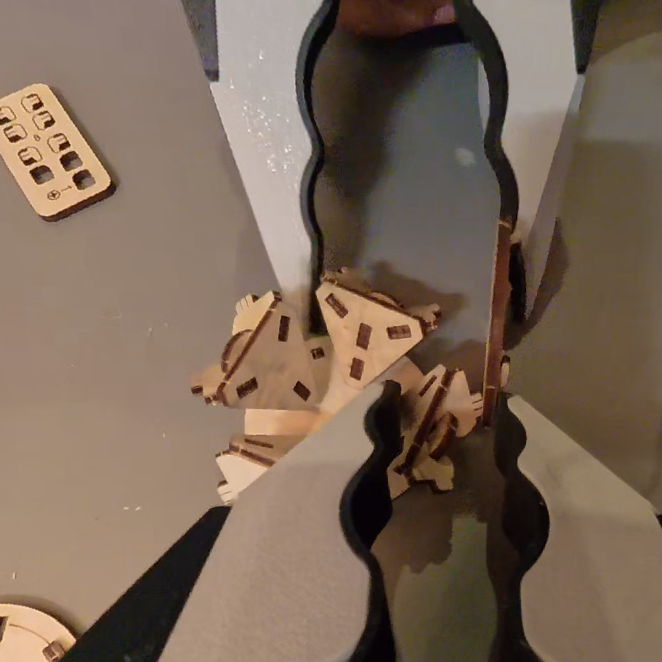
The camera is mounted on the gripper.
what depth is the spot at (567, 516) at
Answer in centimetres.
8.3
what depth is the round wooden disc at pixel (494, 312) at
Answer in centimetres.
13.8
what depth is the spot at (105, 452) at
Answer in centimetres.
17.7
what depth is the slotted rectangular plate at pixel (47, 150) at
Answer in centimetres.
23.3
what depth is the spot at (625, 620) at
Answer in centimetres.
6.3
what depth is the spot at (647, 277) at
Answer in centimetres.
18.1
